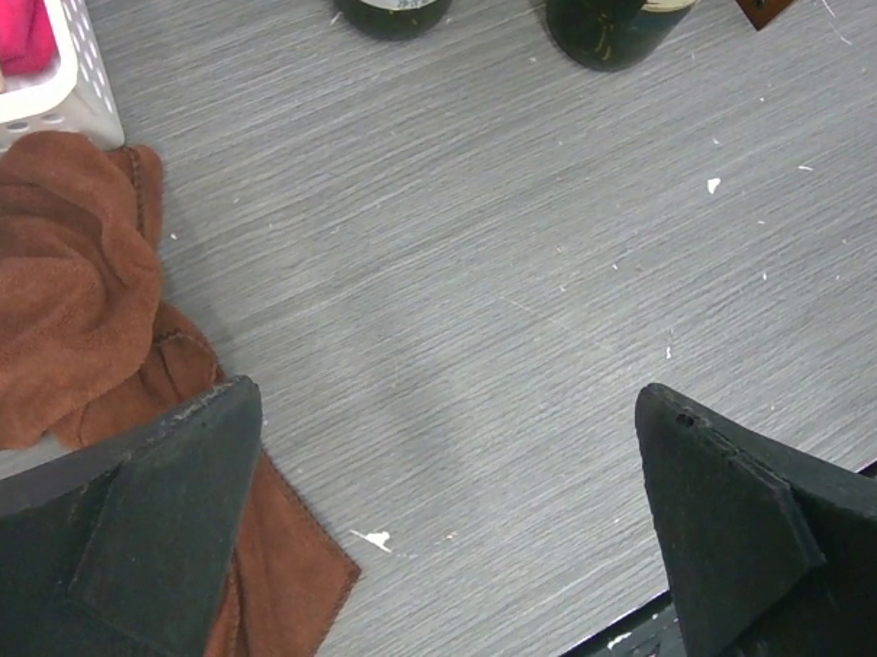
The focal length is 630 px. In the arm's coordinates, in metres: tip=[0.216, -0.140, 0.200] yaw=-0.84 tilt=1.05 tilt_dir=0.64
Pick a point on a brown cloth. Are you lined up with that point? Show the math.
Brown cloth: pixel (19, 341)
Going straight down, the gripper lands at: (396, 404)
Offset right in the picture ≈ -0.154 m
Offset up in the picture ≈ 0.023 m
Picture right, in the arm's axes = (cos(yaw), sin(yaw)) = (cos(-0.84), sin(-0.84)) = (0.667, -0.745)
Picture up, in the arm's axes = (-sin(yaw), cos(yaw)) = (0.745, 0.667)
Move = offset right × picture right + offset up × picture up = -0.154 × (0.667, -0.745) + 0.023 × (0.745, 0.667) = (-0.086, 0.130) m
Target = tip + move = (0.216, -0.140) + (-0.086, 0.130) = (0.130, -0.010) m
Distance to move = √((-0.086)² + 0.130²) = 0.156 m
Lined up (within 0.02 m)? 0.156 ≥ 0.02, so no
